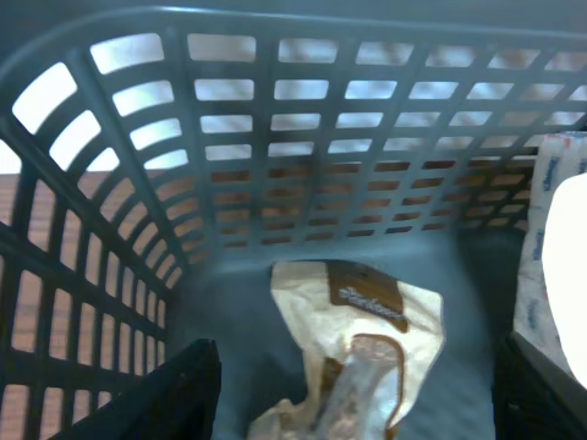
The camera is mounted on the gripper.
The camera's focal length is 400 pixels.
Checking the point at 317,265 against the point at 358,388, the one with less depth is the point at 358,388.
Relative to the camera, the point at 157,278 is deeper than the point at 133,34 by 13.1 cm.
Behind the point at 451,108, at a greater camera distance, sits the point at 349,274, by 8.9 cm.
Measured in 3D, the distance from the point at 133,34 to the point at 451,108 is 16.8 cm.
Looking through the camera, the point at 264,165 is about 25.1 cm away.
